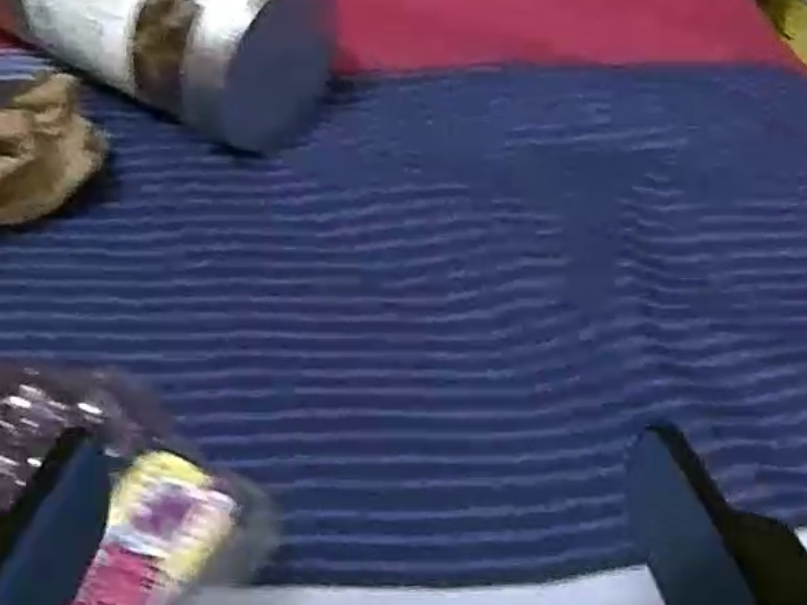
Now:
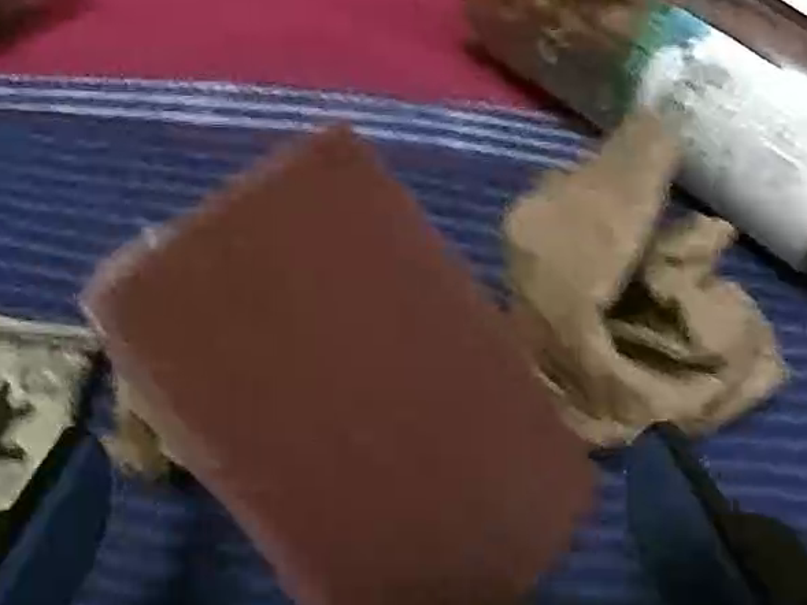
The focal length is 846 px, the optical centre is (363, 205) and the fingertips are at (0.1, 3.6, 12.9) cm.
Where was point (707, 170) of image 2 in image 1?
[67, 46]
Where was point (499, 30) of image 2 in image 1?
out of view
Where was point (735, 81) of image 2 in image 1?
out of view
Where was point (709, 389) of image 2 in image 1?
out of view
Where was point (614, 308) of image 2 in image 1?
out of view
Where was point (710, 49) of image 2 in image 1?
out of view
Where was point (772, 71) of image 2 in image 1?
out of view
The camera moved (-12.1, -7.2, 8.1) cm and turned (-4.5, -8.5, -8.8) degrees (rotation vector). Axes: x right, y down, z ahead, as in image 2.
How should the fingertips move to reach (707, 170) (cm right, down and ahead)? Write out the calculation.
In image 1: (67, 46)
Lens distortion: too large to triangulate
Depth ≈ 17.7 cm
Right of the camera ≈ 7.7 cm
Down from the camera ≈ -0.8 cm
From the fingertips = (right, down, depth) − fingertips = (7.7, -0.8, 17.7) − (0.1, 3.6, 12.9) = (7.6, -4.4, 4.8) cm
Between the fingers? no
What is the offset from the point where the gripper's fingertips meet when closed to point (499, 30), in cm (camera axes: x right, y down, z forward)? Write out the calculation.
In image 1: out of view, so can't triangulate
Depth ≈ 21.3 cm
Right of the camera = (x − centre x) × depth / focal length = (499 − 363) × 21.3 / 846 = 3.4 cm
Down from the camera = (y − centre y) × depth / focal length = (30 − 205) × 21.3 / 846 = -4.4 cm
From the fingertips = (right, down, depth) − fingertips = (3.4, -4.4, 21.3) − (0.1, 3.6, 12.9) = (3.3, -8.0, 8.4) cm
Between the fingers? no
